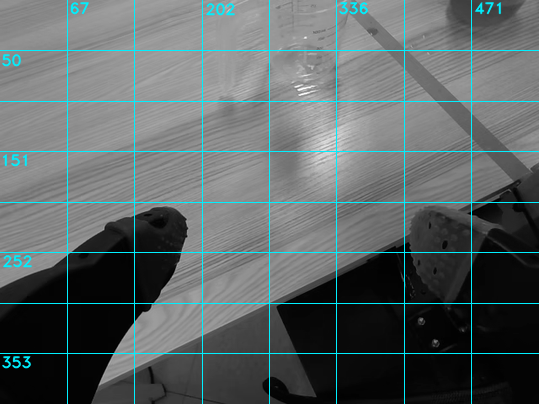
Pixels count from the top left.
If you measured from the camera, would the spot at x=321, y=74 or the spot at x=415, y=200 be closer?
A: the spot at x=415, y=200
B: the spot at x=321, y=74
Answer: A: the spot at x=415, y=200
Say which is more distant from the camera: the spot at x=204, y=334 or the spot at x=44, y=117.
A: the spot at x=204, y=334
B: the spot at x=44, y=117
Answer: B: the spot at x=44, y=117
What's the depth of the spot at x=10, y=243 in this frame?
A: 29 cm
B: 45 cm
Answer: A: 29 cm
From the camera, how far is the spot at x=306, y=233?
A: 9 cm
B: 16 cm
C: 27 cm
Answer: C: 27 cm
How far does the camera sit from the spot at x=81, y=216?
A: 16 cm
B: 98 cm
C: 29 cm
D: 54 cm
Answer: C: 29 cm
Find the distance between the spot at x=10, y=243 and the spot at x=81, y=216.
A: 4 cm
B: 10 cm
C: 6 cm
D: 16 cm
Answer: C: 6 cm
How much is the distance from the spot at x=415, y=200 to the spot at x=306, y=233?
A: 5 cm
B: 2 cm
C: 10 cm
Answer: C: 10 cm
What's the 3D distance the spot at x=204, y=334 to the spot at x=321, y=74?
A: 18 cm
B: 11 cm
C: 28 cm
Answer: C: 28 cm
